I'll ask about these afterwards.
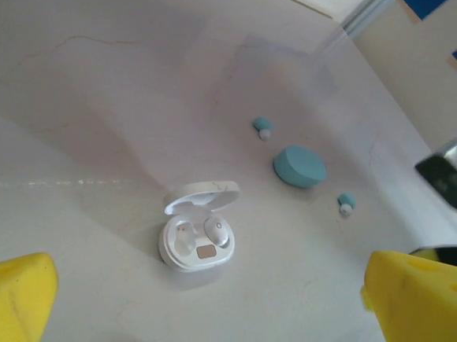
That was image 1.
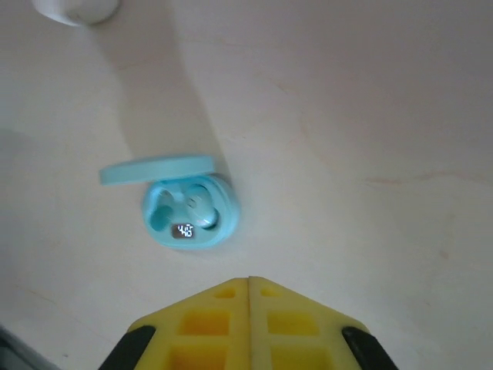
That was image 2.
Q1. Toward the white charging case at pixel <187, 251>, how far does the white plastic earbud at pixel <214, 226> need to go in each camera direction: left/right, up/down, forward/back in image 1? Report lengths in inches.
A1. left: 0.7 inches; down: 0.5 inches; back: 0.6 inches

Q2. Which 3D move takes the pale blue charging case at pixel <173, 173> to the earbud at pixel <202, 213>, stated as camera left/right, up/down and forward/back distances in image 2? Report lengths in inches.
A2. right: 0.4 inches; down: 0.8 inches; forward: 0.8 inches

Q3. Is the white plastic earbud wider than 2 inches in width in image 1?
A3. no

